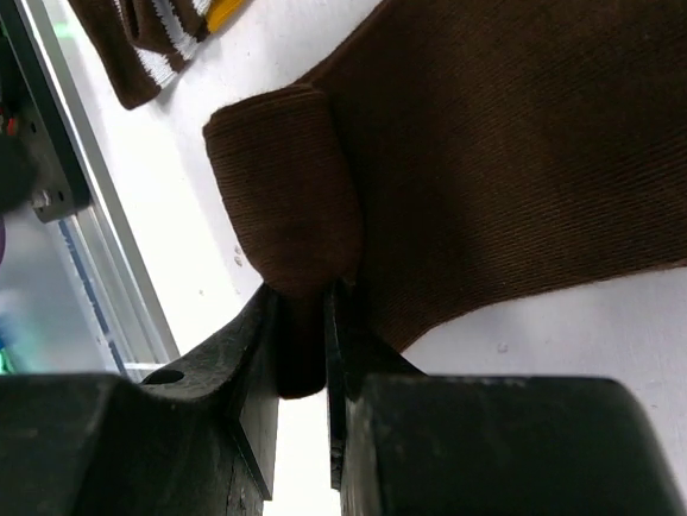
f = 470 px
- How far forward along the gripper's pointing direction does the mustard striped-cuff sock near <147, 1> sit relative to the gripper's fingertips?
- 0.071 m
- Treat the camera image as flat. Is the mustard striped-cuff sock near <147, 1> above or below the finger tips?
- above
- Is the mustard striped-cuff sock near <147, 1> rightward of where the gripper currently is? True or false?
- false
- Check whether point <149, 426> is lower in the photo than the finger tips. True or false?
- true
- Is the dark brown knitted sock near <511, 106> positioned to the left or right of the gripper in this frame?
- right
